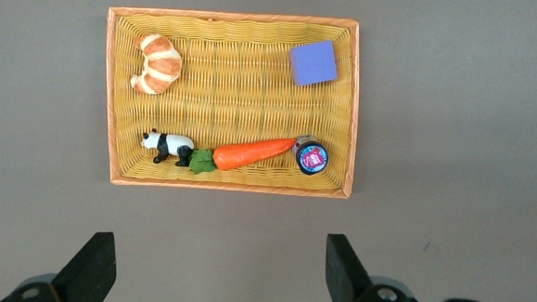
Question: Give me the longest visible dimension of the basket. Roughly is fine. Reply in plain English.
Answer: 16 in, roughly.

